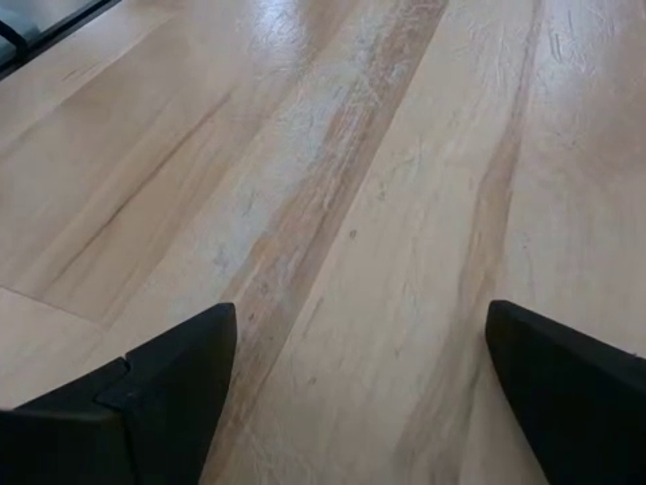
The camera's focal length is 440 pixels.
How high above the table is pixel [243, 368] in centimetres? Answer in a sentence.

Its height is 0.0 centimeters.

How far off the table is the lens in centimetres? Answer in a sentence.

It's 10.1 centimeters up.

